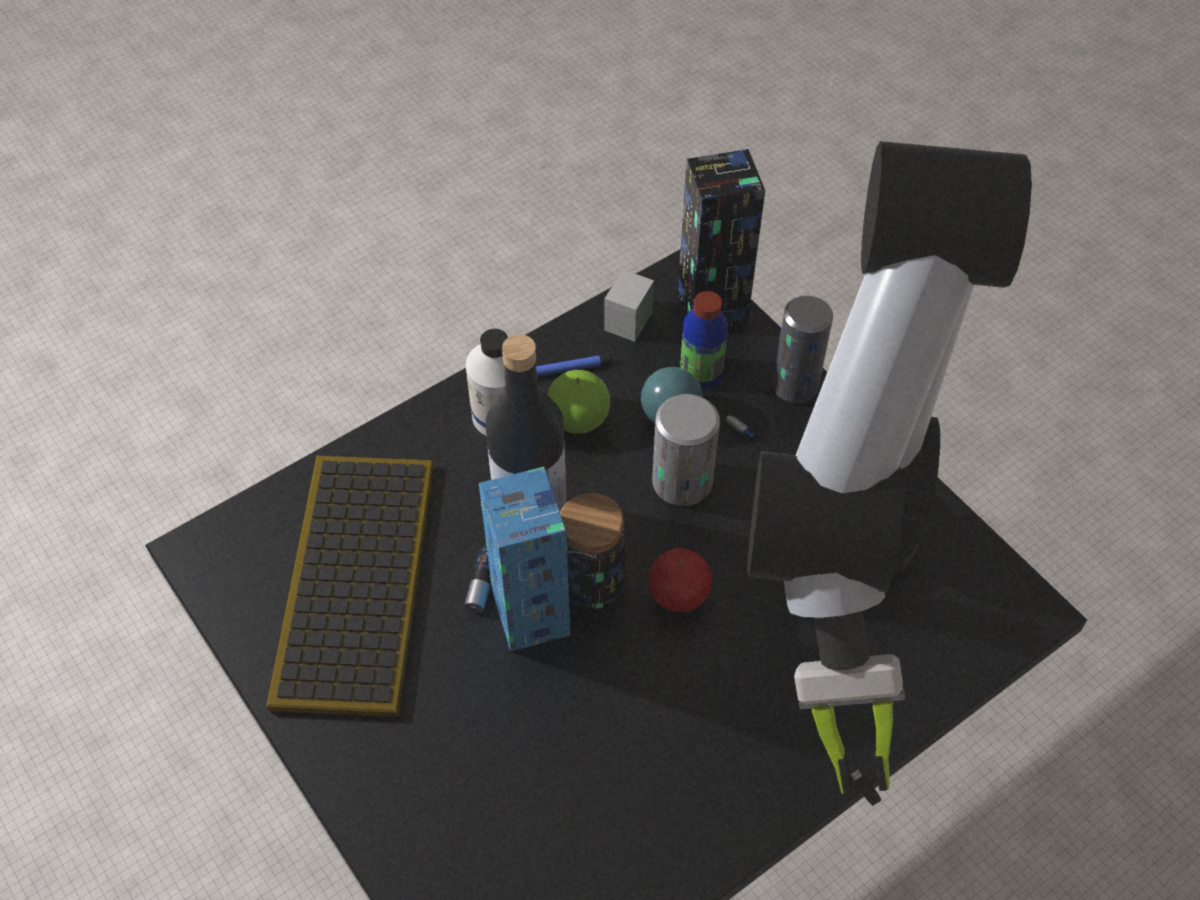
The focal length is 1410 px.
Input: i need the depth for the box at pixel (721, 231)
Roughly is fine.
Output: 1.5 meters
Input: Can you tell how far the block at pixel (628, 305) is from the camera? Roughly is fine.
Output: 1.6 meters
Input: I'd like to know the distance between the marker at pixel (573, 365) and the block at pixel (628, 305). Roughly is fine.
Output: 0.1 meters
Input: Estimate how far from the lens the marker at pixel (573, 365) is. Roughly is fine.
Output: 1.6 meters
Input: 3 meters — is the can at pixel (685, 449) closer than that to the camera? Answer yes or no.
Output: Yes
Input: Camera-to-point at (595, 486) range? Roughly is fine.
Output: 1.5 meters
